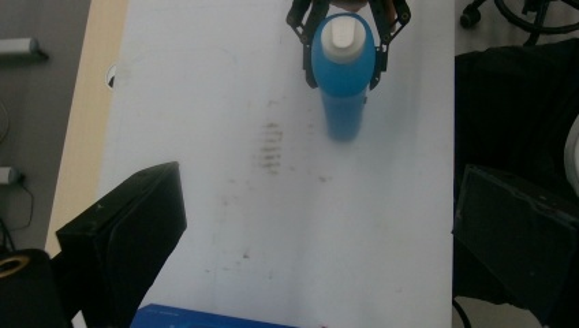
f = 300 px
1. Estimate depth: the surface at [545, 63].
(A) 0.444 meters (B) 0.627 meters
(A)
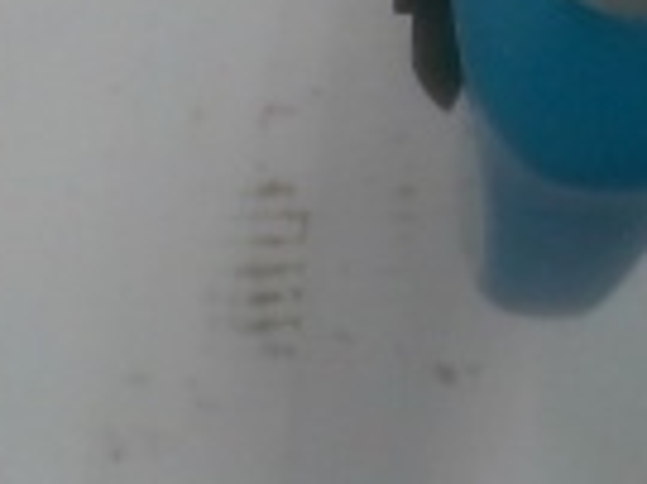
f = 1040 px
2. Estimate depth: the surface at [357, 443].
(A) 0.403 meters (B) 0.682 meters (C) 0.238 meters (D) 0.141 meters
(A)
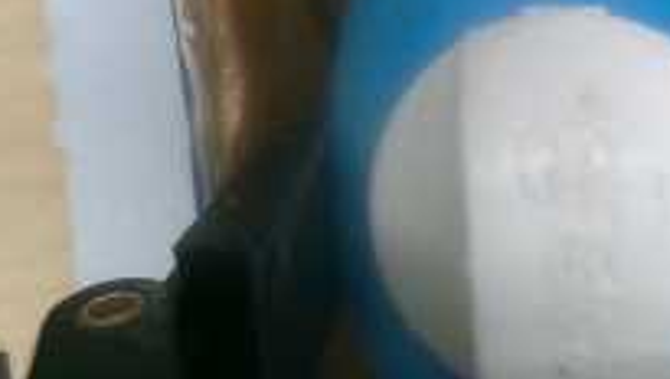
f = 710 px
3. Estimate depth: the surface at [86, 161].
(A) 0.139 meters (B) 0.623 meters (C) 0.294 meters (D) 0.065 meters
(C)
